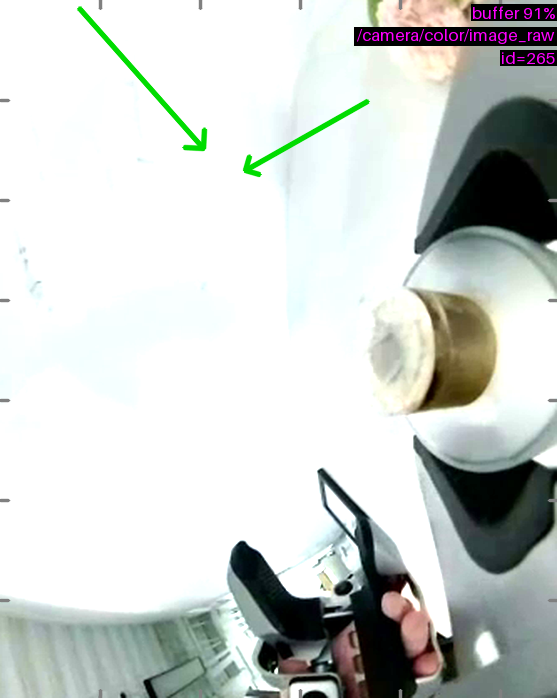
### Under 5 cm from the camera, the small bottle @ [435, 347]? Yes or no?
No

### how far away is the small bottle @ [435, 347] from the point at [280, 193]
28.8 cm

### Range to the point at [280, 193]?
28.1 cm

